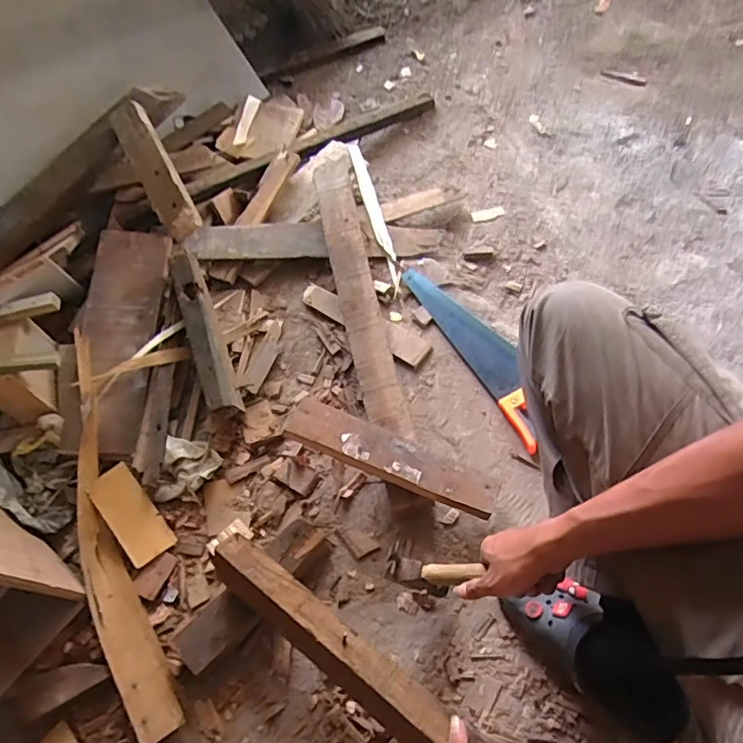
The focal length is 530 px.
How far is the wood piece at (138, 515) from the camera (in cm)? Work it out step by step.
Edges: (101, 475), (157, 557)
True size ≈ 15.4 cm
Size in pixels = sqrt((157 - 101)^2 + (557 - 475)^2) = 99 px
Depth = focal length * true size / size in pixels = 530 * 15.4 / 99 = 82.4 cm
